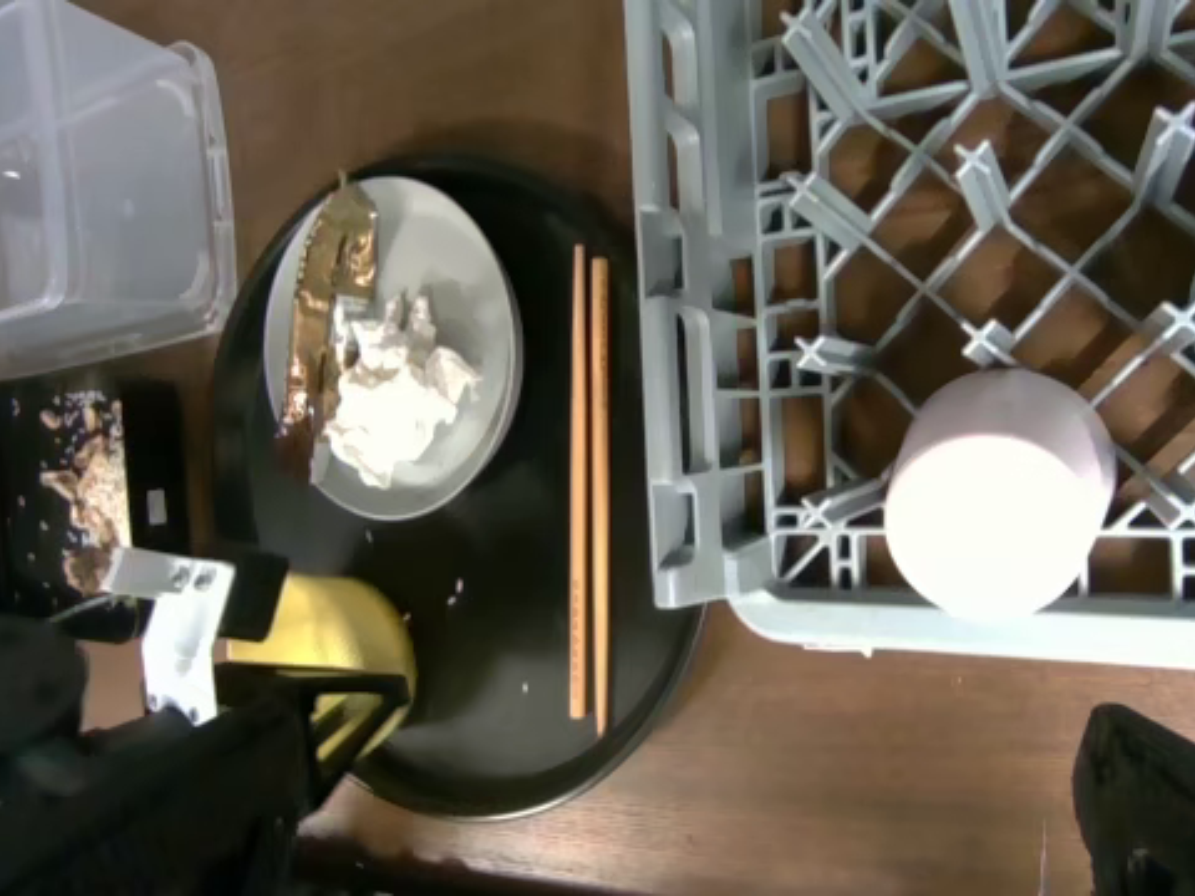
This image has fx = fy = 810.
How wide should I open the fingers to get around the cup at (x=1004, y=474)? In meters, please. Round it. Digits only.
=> 0.06
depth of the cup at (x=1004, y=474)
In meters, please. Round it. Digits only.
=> 0.23
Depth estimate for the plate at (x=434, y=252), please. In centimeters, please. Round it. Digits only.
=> 44
